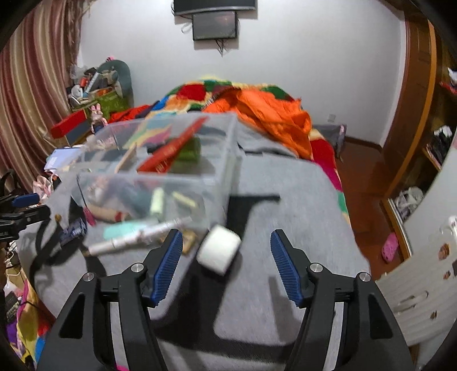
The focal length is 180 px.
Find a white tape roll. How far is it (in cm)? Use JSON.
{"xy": [218, 248], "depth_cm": 13.6}
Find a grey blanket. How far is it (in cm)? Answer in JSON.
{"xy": [300, 205], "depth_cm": 20.6}
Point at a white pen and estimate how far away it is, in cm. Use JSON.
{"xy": [137, 237], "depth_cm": 16.0}
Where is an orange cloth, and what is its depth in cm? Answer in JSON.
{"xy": [271, 114], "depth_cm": 46.0}
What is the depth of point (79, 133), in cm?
91.6
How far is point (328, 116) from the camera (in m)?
1.578
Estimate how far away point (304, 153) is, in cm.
47.8
